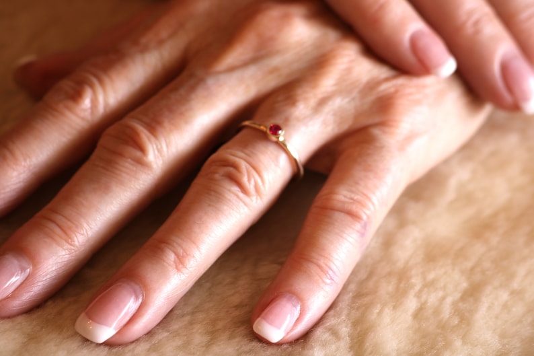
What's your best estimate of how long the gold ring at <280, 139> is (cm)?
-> 1.8 centimeters
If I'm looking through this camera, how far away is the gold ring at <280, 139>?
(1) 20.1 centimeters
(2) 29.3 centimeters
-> (1) 20.1 centimeters
